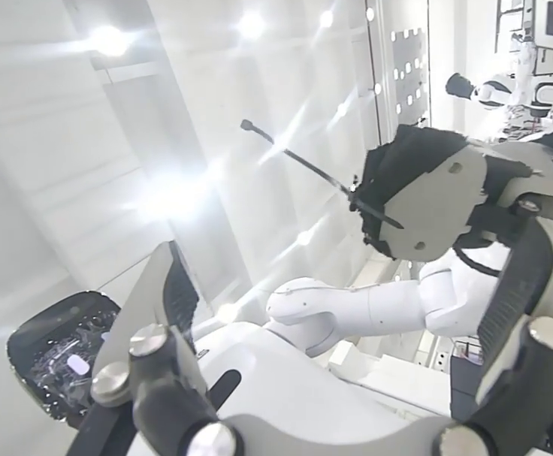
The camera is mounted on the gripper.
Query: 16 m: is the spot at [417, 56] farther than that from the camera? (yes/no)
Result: No
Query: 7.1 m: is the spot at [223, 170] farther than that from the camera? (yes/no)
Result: No
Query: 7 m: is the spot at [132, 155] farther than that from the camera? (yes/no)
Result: No
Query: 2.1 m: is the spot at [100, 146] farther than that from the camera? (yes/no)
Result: Yes
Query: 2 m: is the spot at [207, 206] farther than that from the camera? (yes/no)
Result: Yes
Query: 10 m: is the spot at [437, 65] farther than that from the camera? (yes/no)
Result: No
